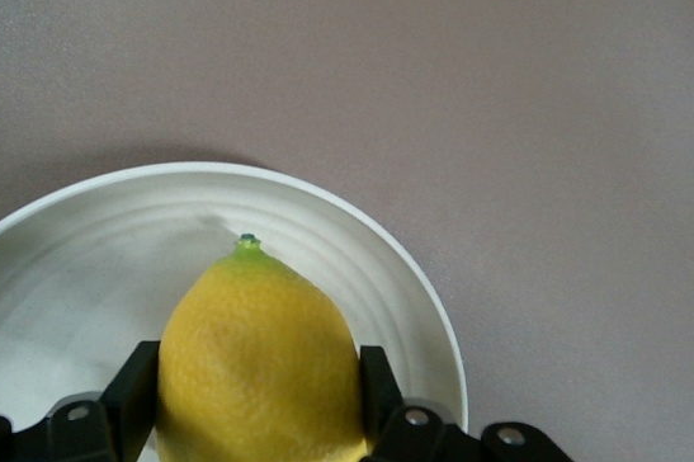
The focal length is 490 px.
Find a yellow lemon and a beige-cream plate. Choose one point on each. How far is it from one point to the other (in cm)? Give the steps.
Yellow lemon: pixel (258, 381), depth: about 12.6 cm
Beige-cream plate: pixel (47, 264), depth: about 15.4 cm
Difference across the image: about 7.3 cm
Depth difference = 15.4 - 12.6 = 2.8 cm
Straight-line distance = sqrt(difference across the image^2 + depth difference^2) = sqrt(7.3^2 + 2.8^2) = 7.8 cm
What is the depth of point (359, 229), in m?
0.173
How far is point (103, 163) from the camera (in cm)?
16.9
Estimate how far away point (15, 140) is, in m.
0.162
